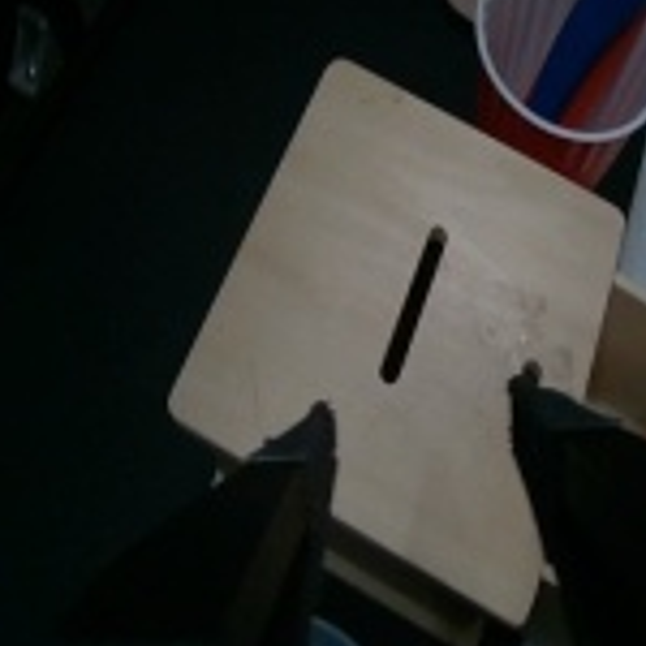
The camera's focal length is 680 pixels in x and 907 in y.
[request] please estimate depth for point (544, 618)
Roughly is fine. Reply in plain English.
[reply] Approximately 32 centimeters.
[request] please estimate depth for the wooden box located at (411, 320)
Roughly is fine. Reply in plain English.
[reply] Approximately 28 centimeters.
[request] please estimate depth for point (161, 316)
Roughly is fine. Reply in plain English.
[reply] Approximately 40 centimeters.
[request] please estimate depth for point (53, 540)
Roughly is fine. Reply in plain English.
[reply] Approximately 36 centimeters.
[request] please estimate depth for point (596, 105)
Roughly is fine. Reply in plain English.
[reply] Approximately 36 centimeters.
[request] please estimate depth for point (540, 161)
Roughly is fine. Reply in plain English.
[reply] Approximately 32 centimeters.
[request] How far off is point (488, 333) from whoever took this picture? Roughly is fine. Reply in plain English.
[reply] It's 27 centimeters away.
